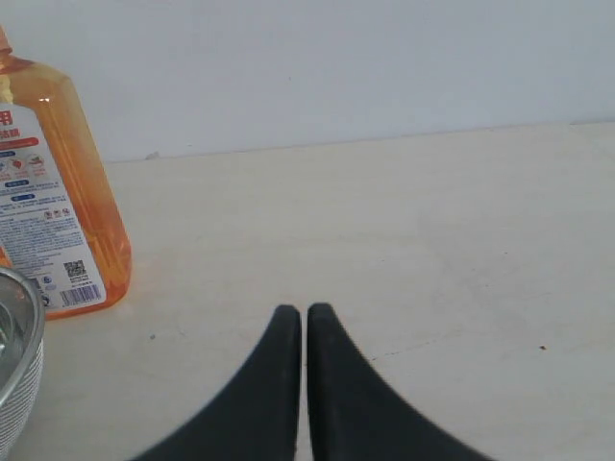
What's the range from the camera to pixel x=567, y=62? Around 0.629 metres.
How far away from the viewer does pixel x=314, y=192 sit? Around 0.572 metres.
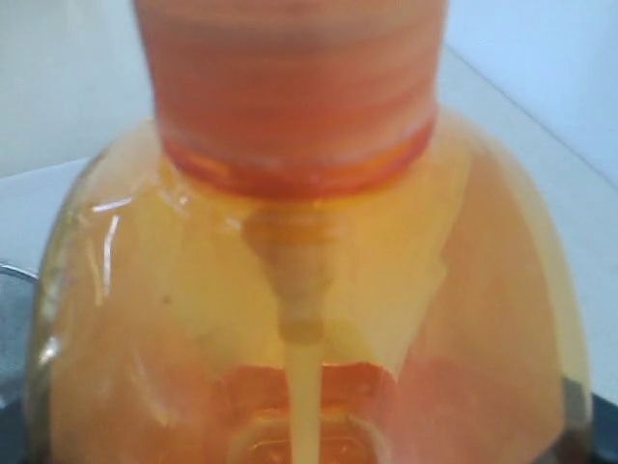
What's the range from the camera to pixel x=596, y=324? Around 0.283 metres.
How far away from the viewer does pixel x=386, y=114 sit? Around 0.411 metres.
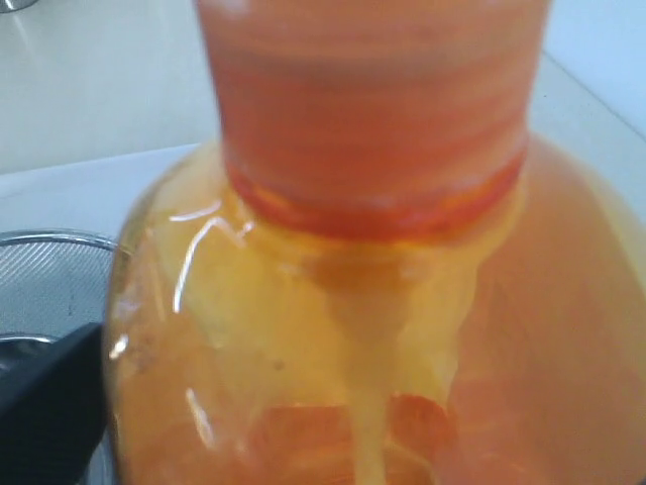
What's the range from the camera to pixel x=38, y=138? Around 0.461 metres.
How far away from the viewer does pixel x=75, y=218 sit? Around 0.376 metres.
